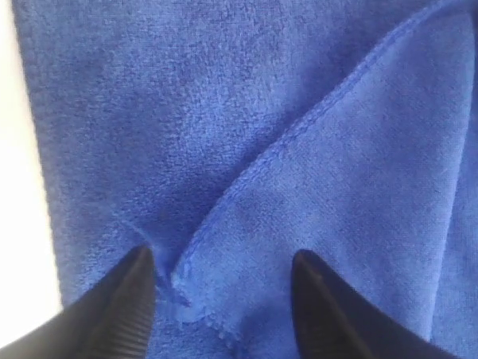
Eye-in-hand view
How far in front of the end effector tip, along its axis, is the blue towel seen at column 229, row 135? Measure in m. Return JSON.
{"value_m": 0.042}
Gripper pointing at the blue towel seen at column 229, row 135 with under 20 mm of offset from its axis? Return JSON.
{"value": false}
